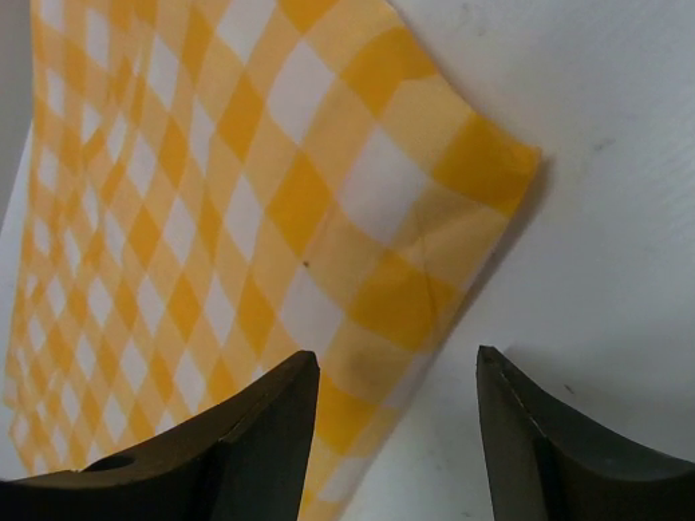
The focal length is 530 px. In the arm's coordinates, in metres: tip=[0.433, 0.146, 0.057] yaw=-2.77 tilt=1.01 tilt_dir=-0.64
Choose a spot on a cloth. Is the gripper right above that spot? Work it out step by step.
Cloth: at (244, 149)
Where the gripper would land: (449, 346)
Error right in the image ≈ -0.085 m
Error up in the image ≈ 0.070 m
Image right, in the arm's axes = (cos(yaw), sin(yaw)) = (cos(-2.77), sin(-2.77)) = (-0.932, -0.363)
Image up, in the arm's axes = (-sin(yaw), cos(yaw)) = (0.363, -0.932)
Move = error right × image right + error up × image up = -0.085 × (-0.932, -0.363) + 0.070 × (0.363, -0.932) = (0.105, -0.034) m
New position = tip + move = (0.433, 0.146) + (0.105, -0.034) = (0.538, 0.112) m
Distance to move = √(0.105² + (-0.034)²) = 0.110 m
Lined up (within 0.02 m)? 0.110 ≥ 0.02, so no
